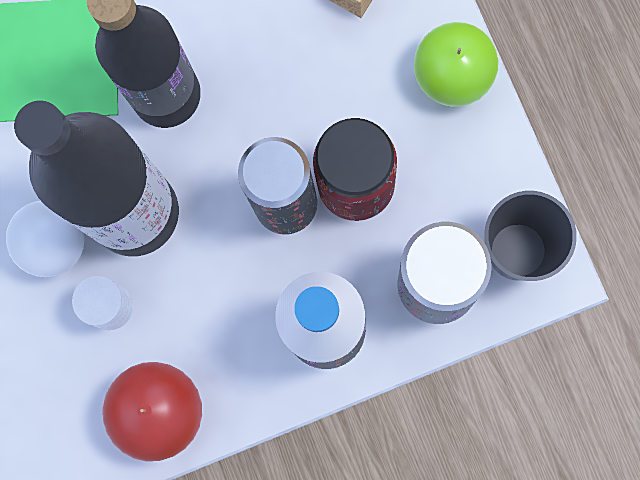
What is the distance between the camera and the cup at (530, 236)? (Unit: cm)
Approximately 101.6 cm
What's the distance from my viewpoint to the can at (278, 184)? (Unit: cm)
Approximately 89.9 cm
Tell me how far into the scene the point at (532, 246) sits, measured from the camera. (Unit: cm)
Approximately 101.5 cm
Give me the depth of the point at (310, 53). (Unit: cm)
Approximately 105.2 cm
Compute the depth of the bottle at (321, 320) in camera coordinates. (Unit: cm)
Approximately 82.7 cm
